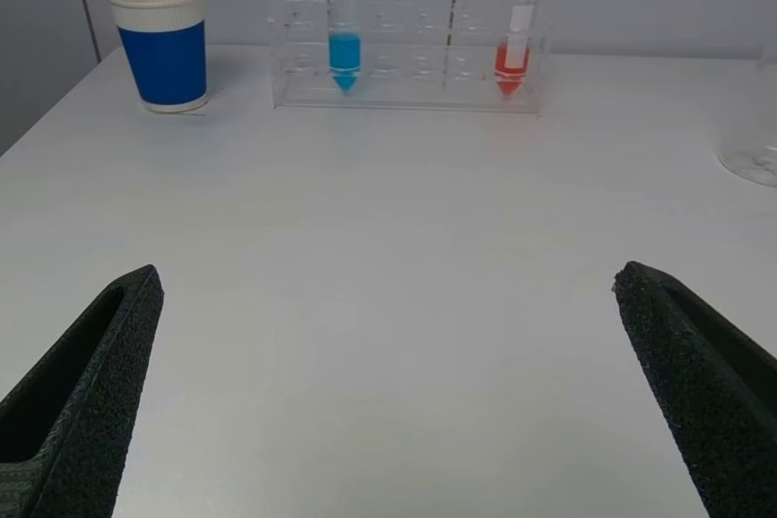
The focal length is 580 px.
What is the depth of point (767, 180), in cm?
42.5
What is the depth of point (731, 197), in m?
0.41
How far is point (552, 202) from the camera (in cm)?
40.5
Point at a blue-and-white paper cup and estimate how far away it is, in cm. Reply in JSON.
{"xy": [154, 30], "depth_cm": 45.3}
